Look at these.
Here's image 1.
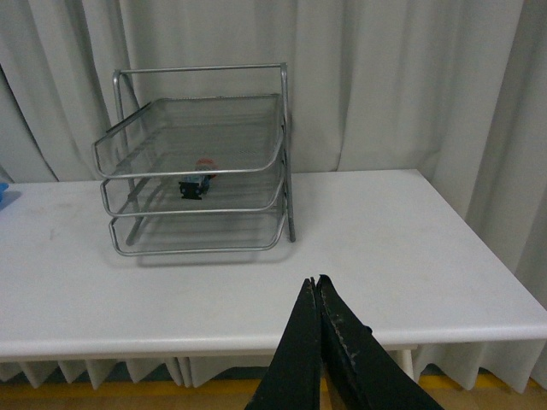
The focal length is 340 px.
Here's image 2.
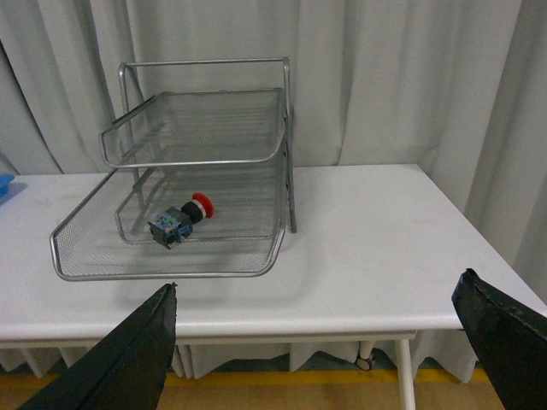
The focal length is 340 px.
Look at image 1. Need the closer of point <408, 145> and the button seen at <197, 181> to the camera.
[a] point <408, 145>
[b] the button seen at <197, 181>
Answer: b
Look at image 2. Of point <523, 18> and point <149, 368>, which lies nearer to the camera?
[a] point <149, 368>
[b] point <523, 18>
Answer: a
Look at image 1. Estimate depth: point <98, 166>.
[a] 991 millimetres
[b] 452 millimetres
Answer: b
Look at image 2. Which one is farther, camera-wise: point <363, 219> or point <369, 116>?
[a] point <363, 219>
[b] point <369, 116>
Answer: b
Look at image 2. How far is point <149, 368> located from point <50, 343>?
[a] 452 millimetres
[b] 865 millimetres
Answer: a
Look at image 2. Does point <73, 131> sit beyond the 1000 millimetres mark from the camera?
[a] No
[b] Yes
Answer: a
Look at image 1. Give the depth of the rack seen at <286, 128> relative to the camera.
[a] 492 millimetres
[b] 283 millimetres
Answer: a
